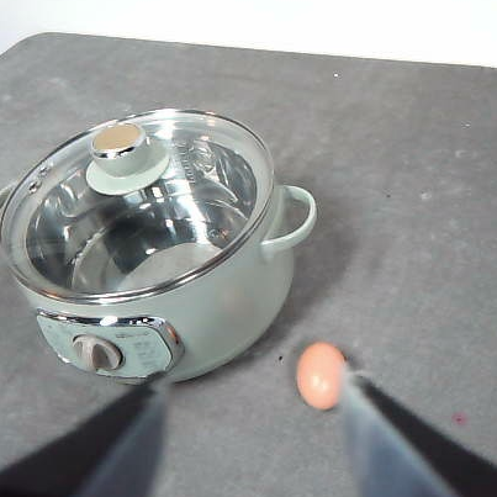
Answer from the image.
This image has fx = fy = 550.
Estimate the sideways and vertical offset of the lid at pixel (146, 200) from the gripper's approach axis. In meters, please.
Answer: To center the lid at pixel (146, 200) on the tool axis, the gripper moves 0.115 meters to the left and 0.057 meters down.
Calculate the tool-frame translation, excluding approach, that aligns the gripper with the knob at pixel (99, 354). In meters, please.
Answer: The gripper should go 0.125 meters to the left and 0.138 meters down.
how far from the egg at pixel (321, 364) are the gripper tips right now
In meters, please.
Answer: Close to 0.325 meters.
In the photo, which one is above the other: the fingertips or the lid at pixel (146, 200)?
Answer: In the photo, the lid at pixel (146, 200) is above the fingertips.
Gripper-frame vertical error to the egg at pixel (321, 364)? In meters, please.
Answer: The up/down offset of the egg at pixel (321, 364) from the tool axis, in the gripper frame, is 0.158 meters down.
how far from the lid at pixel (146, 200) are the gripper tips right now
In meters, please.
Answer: Close to 0.443 meters.
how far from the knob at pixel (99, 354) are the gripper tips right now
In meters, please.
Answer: Close to 0.320 meters.
